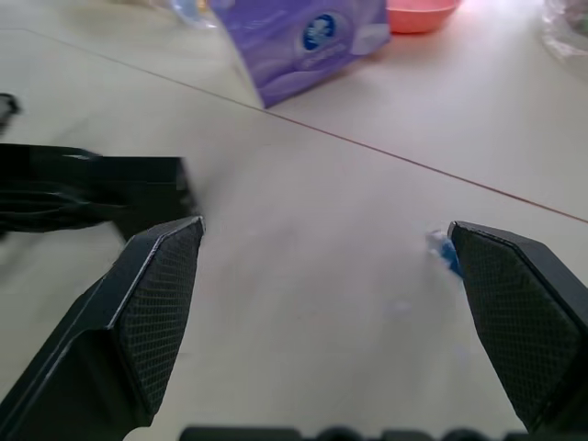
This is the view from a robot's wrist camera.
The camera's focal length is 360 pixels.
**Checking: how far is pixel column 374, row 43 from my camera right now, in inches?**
roughly 11.6 in

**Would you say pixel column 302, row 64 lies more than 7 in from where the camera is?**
yes

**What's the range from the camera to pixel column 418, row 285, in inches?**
roughly 6.7 in

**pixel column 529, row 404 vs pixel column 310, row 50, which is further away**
pixel column 310, row 50

